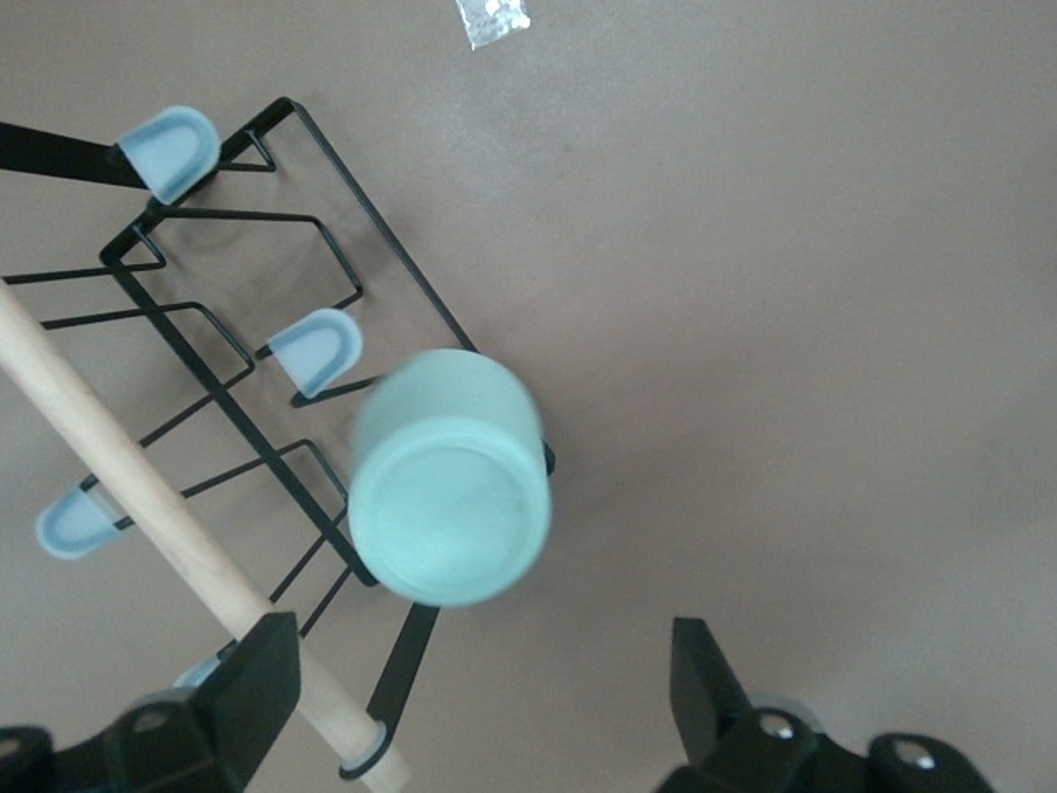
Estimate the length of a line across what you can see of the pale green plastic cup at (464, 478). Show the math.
Real span ~ 6.1 cm
Edges: (352, 478), (545, 478)
Span in pixels = 545 - 352 = 193 px
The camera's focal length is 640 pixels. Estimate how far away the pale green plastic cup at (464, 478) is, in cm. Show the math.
Depth = focal length * real span / span in pixels = 640 * 6.1 / 193 = 20.2 cm
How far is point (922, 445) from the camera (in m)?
0.334
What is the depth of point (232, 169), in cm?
31.4
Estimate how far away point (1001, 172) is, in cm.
30.0
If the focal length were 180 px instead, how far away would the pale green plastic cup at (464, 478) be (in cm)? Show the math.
Depth = focal length * real span / span in pixels = 180 * 6.1 / 193 = 5.7 cm
